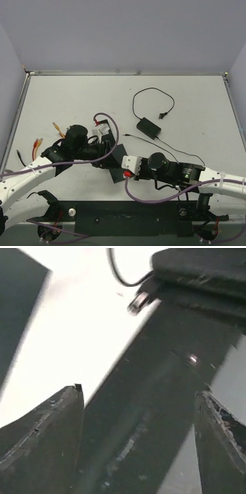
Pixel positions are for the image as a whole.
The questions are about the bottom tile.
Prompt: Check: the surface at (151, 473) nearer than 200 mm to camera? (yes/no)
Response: no

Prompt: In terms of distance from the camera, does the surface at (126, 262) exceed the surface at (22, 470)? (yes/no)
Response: yes

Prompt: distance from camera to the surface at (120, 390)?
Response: around 347 mm

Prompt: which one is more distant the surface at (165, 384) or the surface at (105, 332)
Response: the surface at (165, 384)

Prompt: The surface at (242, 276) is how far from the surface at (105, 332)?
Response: around 183 mm

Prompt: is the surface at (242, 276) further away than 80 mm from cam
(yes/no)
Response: yes

